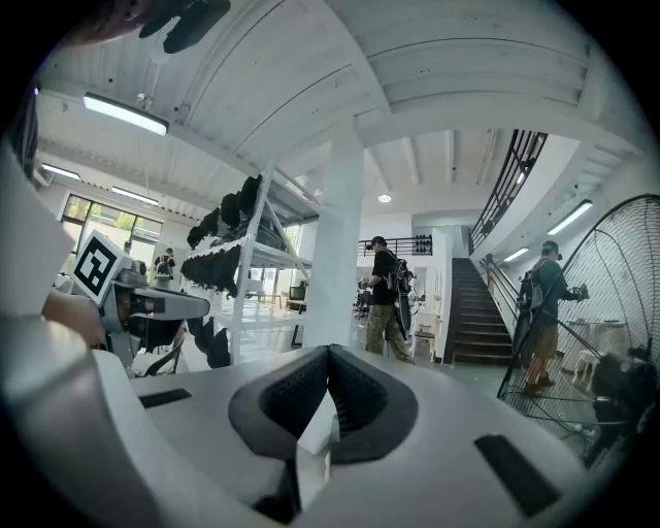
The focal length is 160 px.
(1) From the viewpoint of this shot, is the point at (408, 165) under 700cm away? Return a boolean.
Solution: true
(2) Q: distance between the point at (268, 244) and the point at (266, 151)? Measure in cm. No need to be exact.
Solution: roughly 146cm
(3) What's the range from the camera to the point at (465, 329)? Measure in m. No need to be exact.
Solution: roughly 2.38m
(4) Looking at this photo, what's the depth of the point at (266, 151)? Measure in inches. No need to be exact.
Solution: roughly 62in
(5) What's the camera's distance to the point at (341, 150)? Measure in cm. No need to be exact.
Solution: roughly 107cm
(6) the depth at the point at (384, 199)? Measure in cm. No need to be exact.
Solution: roughly 579cm
